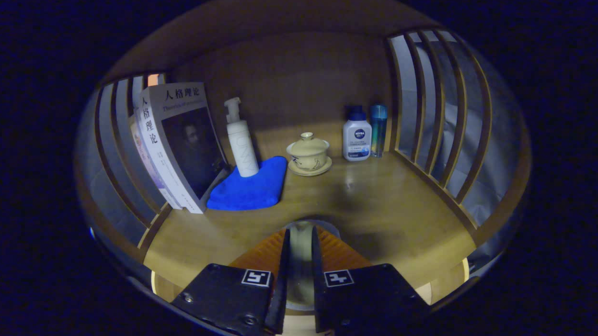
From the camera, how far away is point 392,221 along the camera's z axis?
155 mm

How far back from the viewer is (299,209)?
206mm

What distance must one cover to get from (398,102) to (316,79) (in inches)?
7.10

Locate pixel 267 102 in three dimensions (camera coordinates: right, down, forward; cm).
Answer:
(-6.3, -14.8, 27.2)

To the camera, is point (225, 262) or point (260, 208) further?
point (260, 208)

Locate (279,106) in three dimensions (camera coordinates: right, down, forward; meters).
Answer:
(-0.039, -0.137, 0.278)

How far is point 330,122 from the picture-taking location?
0.969 feet

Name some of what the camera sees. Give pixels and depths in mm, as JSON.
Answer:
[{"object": "lidded teacup", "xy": [308, 152], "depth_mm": 254}, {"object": "pump bottle", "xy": [241, 138], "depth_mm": 275}, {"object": "wooden table", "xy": [377, 206], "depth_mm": 184}, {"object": "blue cloth", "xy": [250, 188], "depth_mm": 238}]

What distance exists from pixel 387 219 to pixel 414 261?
7.7cm

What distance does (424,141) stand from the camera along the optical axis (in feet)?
0.676

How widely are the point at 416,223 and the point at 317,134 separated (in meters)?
0.259

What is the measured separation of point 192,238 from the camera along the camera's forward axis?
6.57 inches

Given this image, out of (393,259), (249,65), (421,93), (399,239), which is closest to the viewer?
(393,259)

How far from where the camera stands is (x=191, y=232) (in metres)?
0.177

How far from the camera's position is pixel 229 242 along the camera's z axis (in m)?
0.162

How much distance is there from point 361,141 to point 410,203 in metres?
0.158

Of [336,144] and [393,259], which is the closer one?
[393,259]

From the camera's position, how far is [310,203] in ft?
0.703
